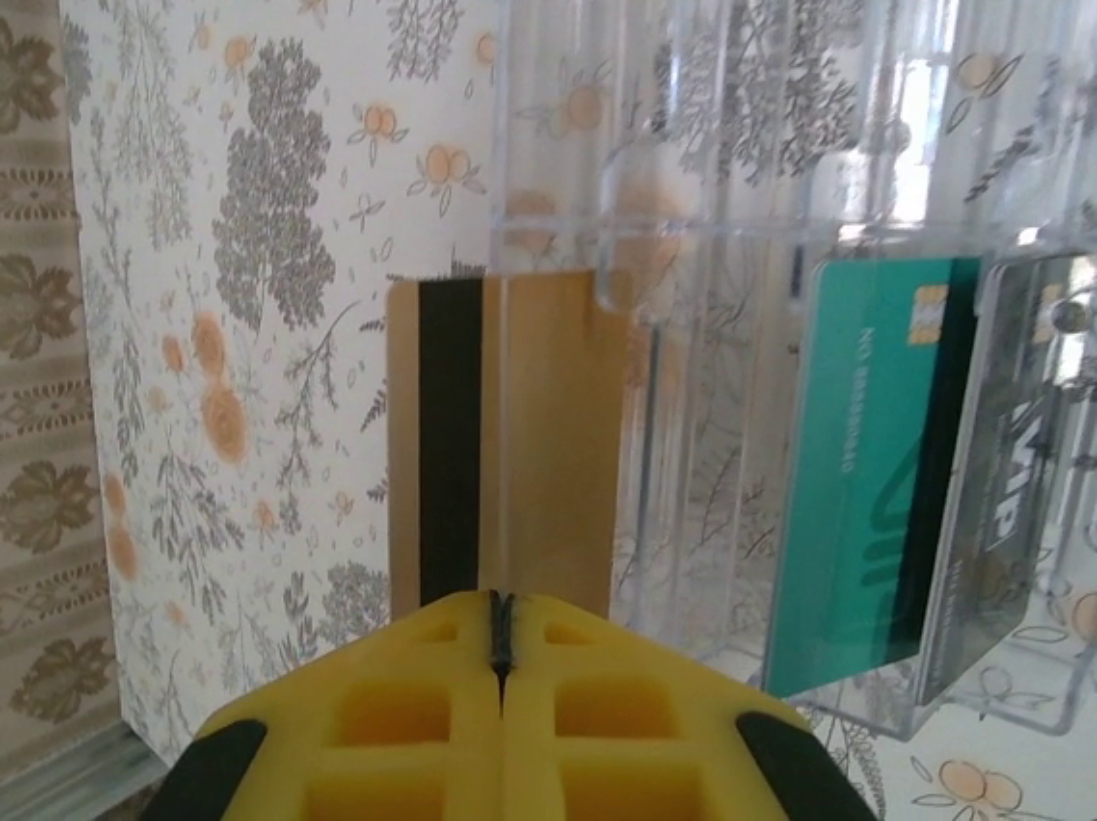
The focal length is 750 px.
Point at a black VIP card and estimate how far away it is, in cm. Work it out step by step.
Pixel: (1005, 446)
Endpoints: (968, 668), (1039, 259)
Apparent size = sqrt((1039 - 968)^2 + (668 - 259)^2) = 415 px
Real size: about 8.4 cm
Distance from the camera = focal length * real size / apparent size = 750 * 8.4 / 415 = 15.2 cm
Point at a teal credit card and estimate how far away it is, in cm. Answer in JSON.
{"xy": [880, 397], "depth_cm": 13.8}
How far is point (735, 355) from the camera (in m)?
0.210
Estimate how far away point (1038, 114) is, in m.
0.159
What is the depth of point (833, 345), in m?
0.133
